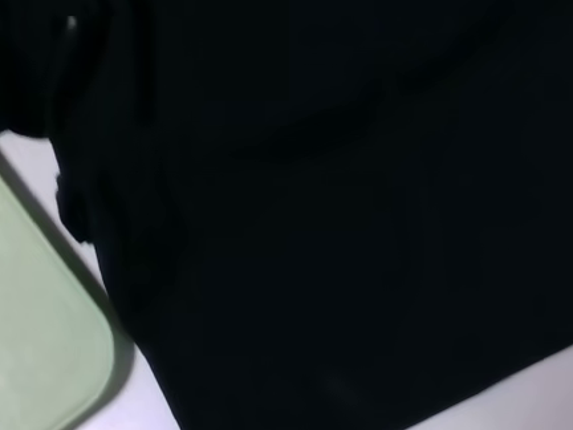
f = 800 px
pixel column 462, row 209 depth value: 16.5 inches
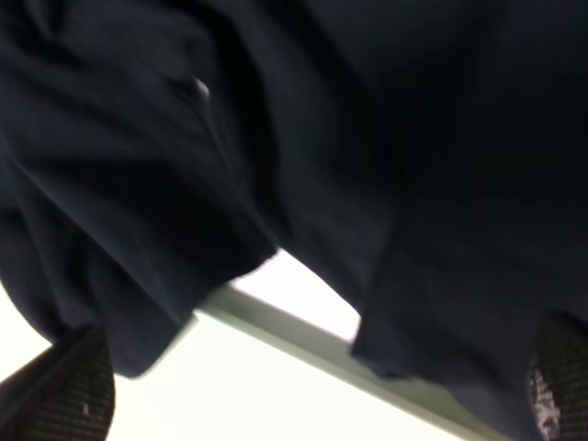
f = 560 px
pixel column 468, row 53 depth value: 6.6 inches
